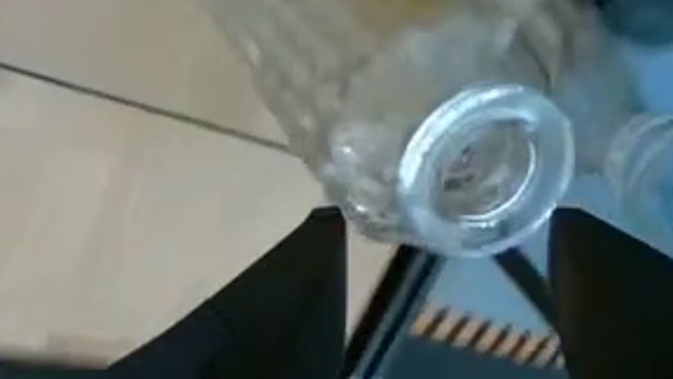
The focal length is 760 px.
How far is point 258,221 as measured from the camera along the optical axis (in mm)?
341

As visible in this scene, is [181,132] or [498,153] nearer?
[498,153]

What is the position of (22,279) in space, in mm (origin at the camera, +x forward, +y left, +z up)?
(316, 126, -35)

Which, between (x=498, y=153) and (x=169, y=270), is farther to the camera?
(x=169, y=270)

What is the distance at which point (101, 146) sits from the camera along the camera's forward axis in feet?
0.975

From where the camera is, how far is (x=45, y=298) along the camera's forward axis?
12.72 inches

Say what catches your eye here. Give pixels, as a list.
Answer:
- clear vase (428, 118)

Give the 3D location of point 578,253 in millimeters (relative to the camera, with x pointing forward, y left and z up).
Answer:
(92, -30, -8)

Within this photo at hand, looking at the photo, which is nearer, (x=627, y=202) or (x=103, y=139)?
(x=627, y=202)

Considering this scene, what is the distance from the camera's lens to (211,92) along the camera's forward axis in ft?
0.823

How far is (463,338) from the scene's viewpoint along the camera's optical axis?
1.341 ft

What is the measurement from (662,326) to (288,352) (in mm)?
35

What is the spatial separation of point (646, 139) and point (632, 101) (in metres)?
0.025

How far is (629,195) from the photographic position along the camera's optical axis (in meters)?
0.191

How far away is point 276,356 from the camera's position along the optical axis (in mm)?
66

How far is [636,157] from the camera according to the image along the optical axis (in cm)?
18.7

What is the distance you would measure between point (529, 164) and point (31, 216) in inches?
8.65
